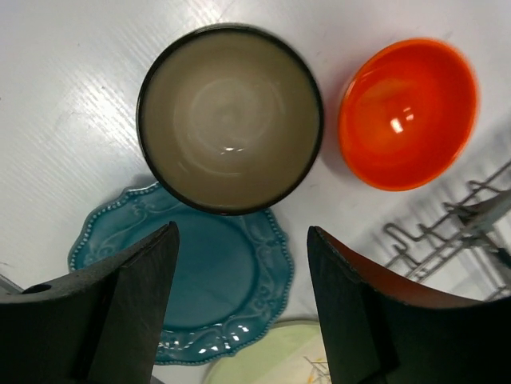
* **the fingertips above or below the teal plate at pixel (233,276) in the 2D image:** above
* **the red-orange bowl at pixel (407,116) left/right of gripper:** right
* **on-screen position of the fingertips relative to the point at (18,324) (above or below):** above
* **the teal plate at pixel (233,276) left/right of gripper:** left
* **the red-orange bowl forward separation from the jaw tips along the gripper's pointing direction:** 13.9 cm
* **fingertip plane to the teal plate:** 5.4 cm
